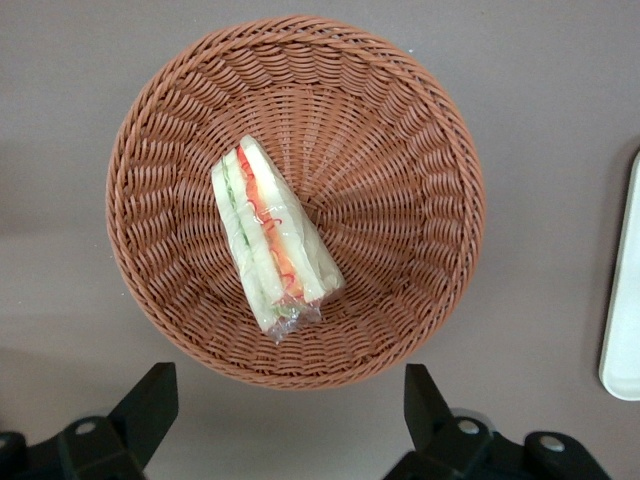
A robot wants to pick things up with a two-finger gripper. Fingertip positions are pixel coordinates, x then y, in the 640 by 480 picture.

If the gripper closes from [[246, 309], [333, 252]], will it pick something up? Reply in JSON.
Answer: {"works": true}

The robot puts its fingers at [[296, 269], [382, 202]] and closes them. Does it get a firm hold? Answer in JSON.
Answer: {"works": false, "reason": "finger_hits_object"}

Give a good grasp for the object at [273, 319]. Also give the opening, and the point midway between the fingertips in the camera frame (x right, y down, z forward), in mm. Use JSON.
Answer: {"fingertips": [[231, 301], [328, 224]], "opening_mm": 87, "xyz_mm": [-30, 13, 262]}

